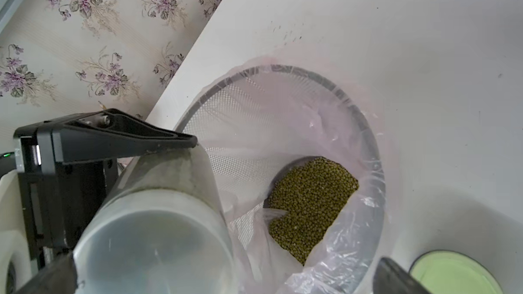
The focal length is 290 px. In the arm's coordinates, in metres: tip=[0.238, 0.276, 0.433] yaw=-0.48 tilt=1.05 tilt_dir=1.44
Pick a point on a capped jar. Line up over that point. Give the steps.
Capped jar: pixel (158, 254)
Spot straight below the gripper: (331, 276)
Error right in the image ≈ -0.026 m
Error up in the image ≈ 0.006 m
Image right, in the arm's axes = (cos(yaw), sin(yaw)) = (cos(-0.48), sin(-0.48)) = (0.887, -0.462)
Image up, in the arm's axes = (-sin(yaw), cos(yaw)) = (0.462, 0.887)
Move = error right × image right + error up × image up = -0.026 × (0.887, -0.462) + 0.006 × (0.462, 0.887) = (-0.020, 0.017) m
Target = tip + move = (0.238, 0.276) + (-0.020, 0.017) = (0.218, 0.293) m
Distance to move = √((-0.020)² + 0.017²) = 0.026 m
Lined up before the move (within 0.02 m)? 0.026 ≥ 0.02, so no
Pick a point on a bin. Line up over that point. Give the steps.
Bin: pixel (275, 68)
Spot straight below the gripper: (331, 276)
Error right in the image ≈ -0.025 m
Error up in the image ≈ 0.176 m
Image right, in the arm's axes = (cos(yaw), sin(yaw)) = (cos(-0.48), sin(-0.48)) = (0.887, -0.462)
Image up, in the arm's axes = (-sin(yaw), cos(yaw)) = (0.462, 0.887)
Move = error right × image right + error up × image up = -0.025 × (0.887, -0.462) + 0.176 × (0.462, 0.887) = (0.059, 0.168) m
Target = tip + move = (0.238, 0.276) + (0.059, 0.168) = (0.297, 0.444) m
Distance to move = √(0.059² + 0.168²) = 0.178 m
Lined up before the move (within 0.02 m)? 0.178 ≥ 0.02, so no
